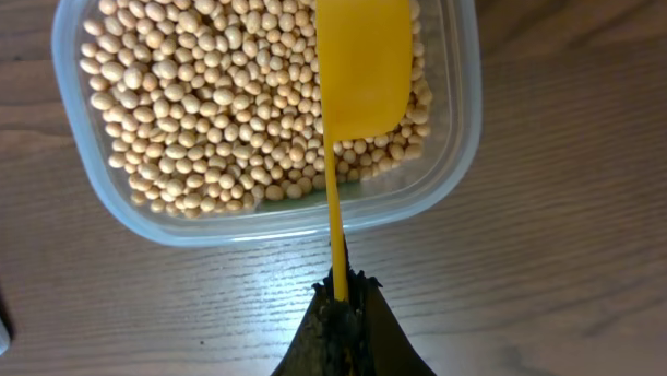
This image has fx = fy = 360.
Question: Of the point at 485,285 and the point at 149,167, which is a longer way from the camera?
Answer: The point at 485,285

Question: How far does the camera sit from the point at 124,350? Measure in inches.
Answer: 9.9 inches

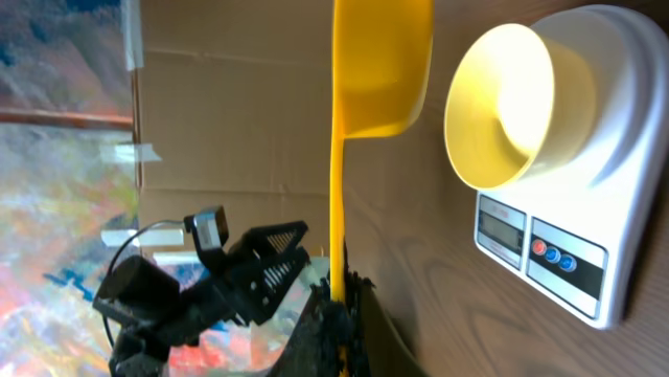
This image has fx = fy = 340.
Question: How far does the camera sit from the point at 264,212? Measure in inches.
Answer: 42.0 inches

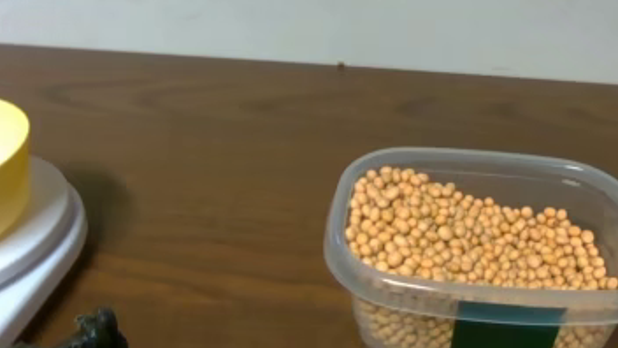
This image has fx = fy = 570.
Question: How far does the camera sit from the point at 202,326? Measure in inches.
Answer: 12.5 inches

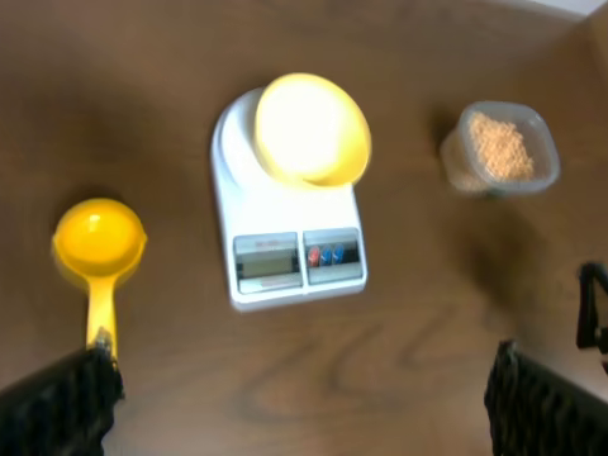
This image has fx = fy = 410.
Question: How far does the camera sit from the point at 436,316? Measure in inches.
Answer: 19.3 inches

